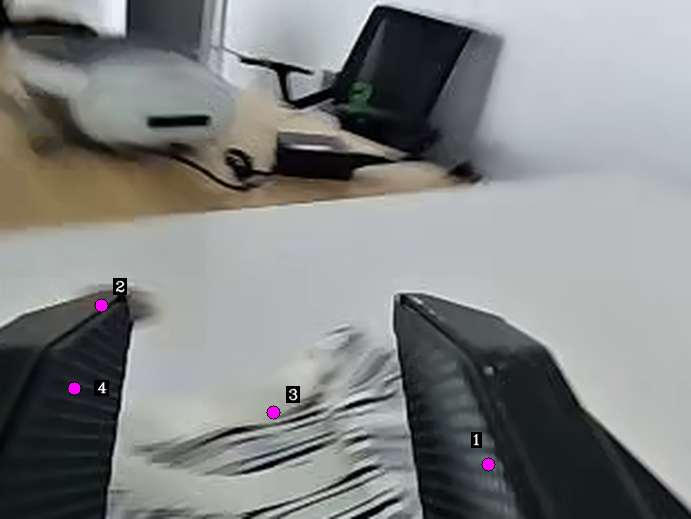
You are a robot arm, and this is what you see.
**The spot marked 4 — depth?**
0.075 meters

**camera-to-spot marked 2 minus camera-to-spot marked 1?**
0.025 meters

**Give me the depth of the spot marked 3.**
0.333 meters

